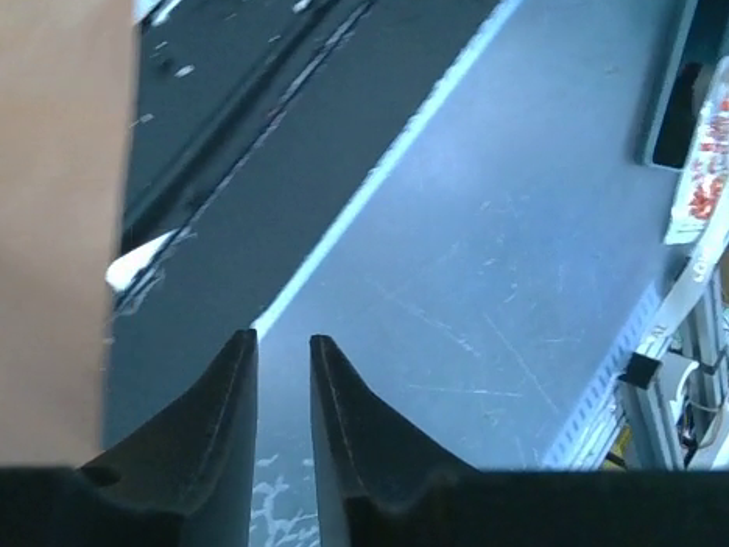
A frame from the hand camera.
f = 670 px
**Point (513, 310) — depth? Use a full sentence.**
Point (513, 310) sits 44.1 centimetres from the camera.

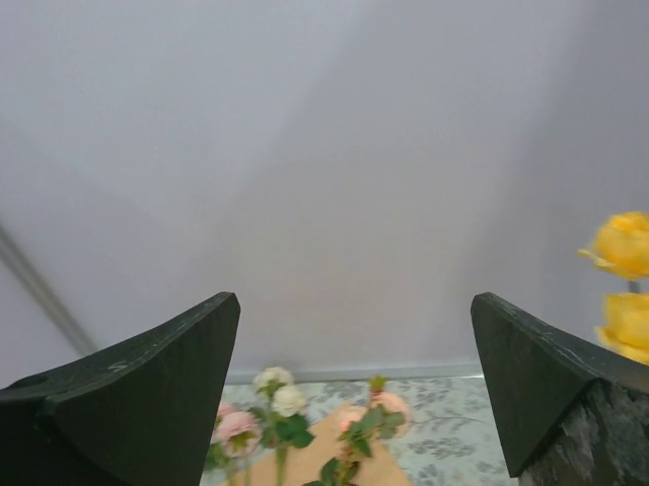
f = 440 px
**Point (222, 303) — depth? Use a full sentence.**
Point (222, 303) sits 13.6 centimetres from the camera.

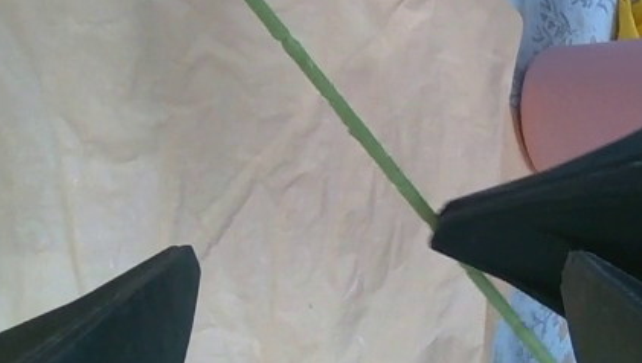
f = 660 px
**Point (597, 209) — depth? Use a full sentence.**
Point (597, 209) sits 18.4 centimetres from the camera.

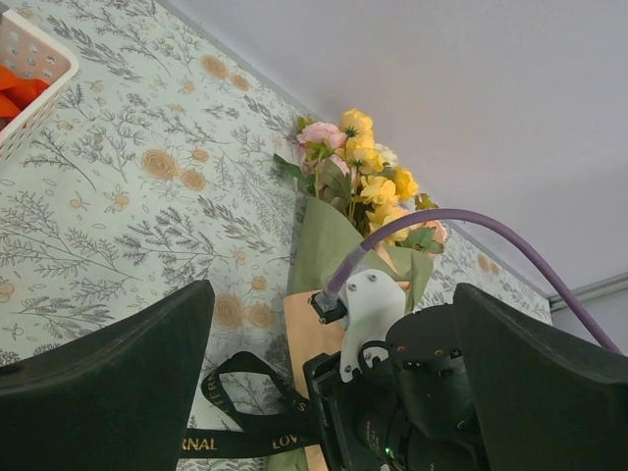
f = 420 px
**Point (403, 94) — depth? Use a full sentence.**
Point (403, 94) sits 65.7 centimetres from the camera.

